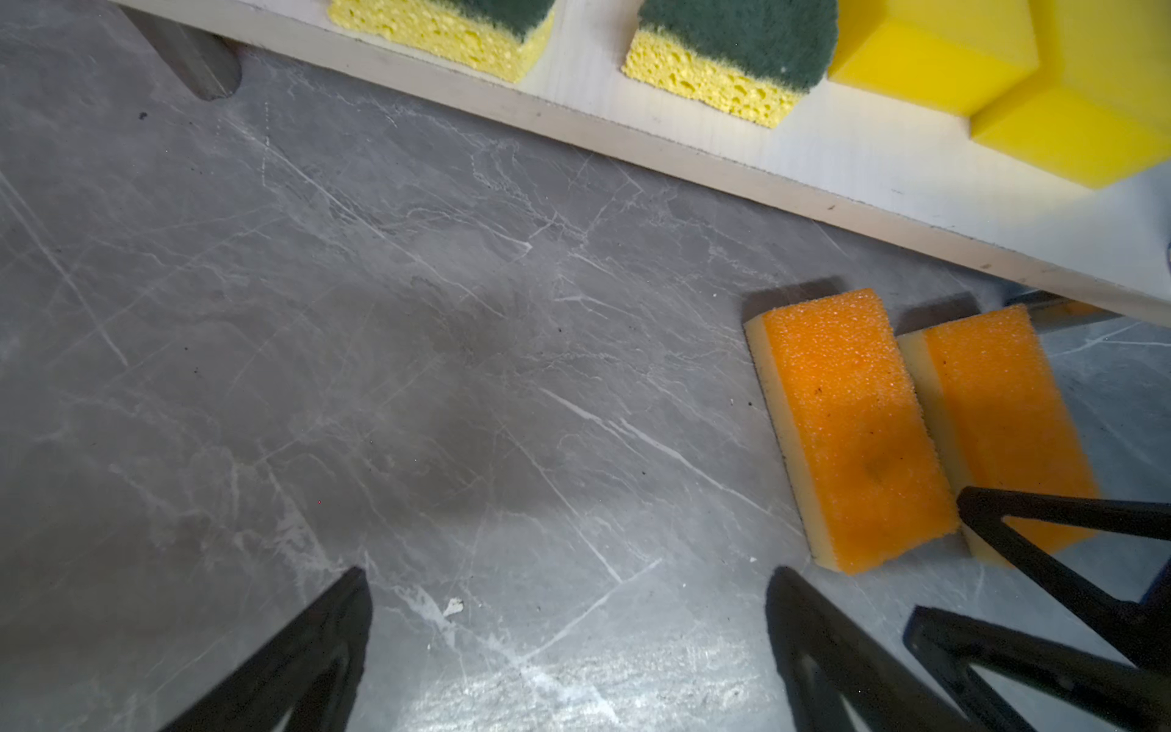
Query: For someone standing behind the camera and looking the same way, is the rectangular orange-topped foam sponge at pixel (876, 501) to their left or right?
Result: right
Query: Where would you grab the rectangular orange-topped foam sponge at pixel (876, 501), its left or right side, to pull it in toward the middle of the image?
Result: left
